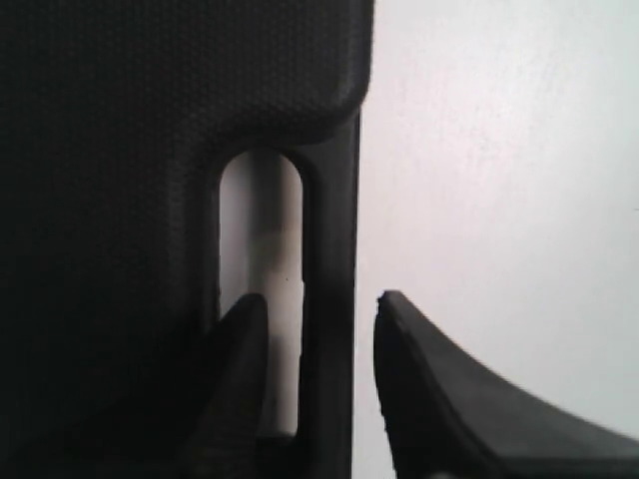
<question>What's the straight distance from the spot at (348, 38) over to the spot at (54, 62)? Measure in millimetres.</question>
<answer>59mm.</answer>
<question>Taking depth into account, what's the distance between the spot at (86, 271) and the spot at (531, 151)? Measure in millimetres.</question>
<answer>147mm.</answer>
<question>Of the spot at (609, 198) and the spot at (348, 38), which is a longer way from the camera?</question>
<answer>The spot at (609, 198).</answer>
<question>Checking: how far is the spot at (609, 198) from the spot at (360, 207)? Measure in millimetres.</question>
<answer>92mm.</answer>
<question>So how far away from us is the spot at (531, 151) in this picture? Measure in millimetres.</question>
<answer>175mm.</answer>
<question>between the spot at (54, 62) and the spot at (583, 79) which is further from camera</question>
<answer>The spot at (583, 79).</answer>
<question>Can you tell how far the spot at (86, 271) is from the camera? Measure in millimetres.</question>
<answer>101mm.</answer>
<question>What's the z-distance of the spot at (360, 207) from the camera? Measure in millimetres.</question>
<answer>169mm.</answer>
